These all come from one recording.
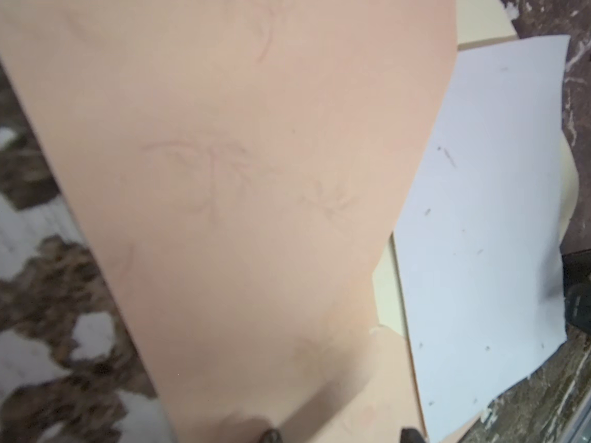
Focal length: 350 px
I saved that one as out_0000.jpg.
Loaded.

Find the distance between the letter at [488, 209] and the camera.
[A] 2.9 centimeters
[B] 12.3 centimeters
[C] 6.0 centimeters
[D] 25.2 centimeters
B
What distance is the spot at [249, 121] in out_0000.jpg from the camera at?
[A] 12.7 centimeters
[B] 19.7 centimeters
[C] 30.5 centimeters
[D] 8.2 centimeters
D
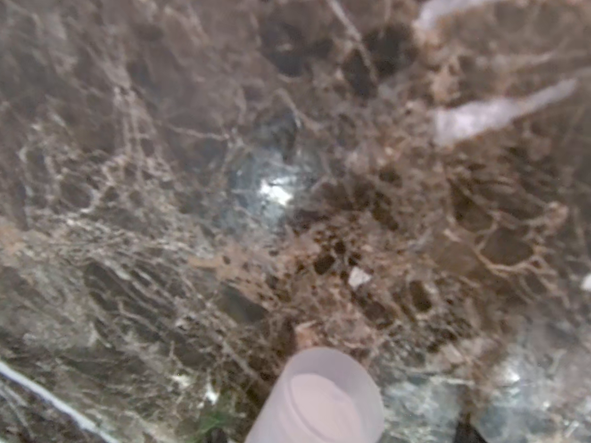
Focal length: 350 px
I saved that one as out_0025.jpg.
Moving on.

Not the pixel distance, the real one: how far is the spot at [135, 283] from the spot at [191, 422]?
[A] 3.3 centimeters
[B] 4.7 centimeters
B
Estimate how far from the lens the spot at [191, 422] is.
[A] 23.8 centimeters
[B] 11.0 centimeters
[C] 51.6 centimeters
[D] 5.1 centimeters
B
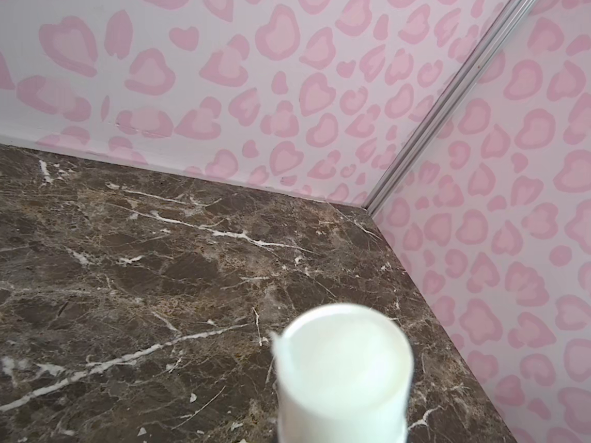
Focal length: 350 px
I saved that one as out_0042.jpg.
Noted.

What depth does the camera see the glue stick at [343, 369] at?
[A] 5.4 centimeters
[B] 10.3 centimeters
A
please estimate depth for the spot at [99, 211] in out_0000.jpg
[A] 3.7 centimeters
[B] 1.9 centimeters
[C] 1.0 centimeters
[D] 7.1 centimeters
D
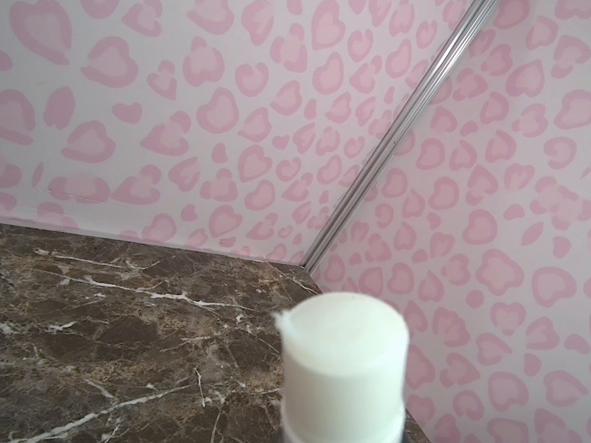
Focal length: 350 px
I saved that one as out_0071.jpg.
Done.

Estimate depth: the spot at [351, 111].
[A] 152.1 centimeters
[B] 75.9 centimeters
B
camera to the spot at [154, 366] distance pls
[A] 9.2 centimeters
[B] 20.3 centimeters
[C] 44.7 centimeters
C
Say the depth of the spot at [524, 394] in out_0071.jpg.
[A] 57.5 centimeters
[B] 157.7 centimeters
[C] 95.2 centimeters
A
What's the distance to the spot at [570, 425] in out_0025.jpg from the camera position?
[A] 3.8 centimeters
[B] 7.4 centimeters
B
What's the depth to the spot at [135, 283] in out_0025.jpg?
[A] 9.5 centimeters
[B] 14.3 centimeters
A
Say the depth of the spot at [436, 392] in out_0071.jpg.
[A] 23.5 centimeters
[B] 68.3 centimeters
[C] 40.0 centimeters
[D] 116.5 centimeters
B
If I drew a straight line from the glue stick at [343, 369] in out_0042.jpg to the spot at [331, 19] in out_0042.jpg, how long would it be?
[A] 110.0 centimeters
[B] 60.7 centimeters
B
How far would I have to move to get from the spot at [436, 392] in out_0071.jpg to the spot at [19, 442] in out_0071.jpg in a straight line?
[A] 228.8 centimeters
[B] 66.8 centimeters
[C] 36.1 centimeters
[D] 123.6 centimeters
B
